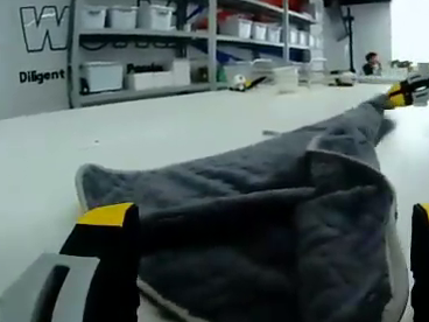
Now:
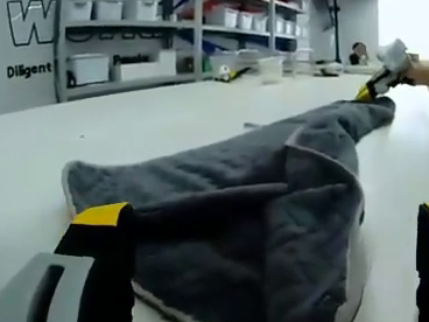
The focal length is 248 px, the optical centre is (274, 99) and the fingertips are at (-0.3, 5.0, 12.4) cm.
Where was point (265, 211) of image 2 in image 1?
[293, 215]
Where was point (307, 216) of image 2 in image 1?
[338, 218]
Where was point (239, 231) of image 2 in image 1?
[267, 236]
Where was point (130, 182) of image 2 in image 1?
[147, 187]
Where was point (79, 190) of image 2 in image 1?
[94, 195]
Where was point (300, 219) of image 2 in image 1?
[331, 221]
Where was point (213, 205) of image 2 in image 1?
[238, 210]
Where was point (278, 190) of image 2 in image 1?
[305, 194]
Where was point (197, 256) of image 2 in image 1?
[223, 262]
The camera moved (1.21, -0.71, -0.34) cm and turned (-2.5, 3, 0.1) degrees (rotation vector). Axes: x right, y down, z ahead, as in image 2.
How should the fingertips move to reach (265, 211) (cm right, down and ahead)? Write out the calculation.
In image 1: (293, 215)
Lens distortion: too large to triangulate
Depth by eye ≈ 17.7 cm
Right of the camera ≈ -0.7 cm
Down from the camera ≈ 8.6 cm
From the fingertips = (right, down, depth) - fingertips = (-0.7, 8.6, 17.7) - (-0.3, 5.0, 12.4) = (-0.4, 3.6, 5.3) cm
Would closing now pinch that exact spot? no
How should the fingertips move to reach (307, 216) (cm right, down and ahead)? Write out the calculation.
In image 1: (338, 218)
Lens distortion: too large to triangulate
Depth by eye ≈ 15.7 cm
Right of the camera ≈ 2.3 cm
Down from the camera ≈ 8.1 cm
From the fingertips = (right, down, depth) - fingertips = (2.3, 8.1, 15.7) - (-0.3, 5.0, 12.4) = (2.6, 3.1, 3.3) cm
Would closing now pinch that exact spot? no
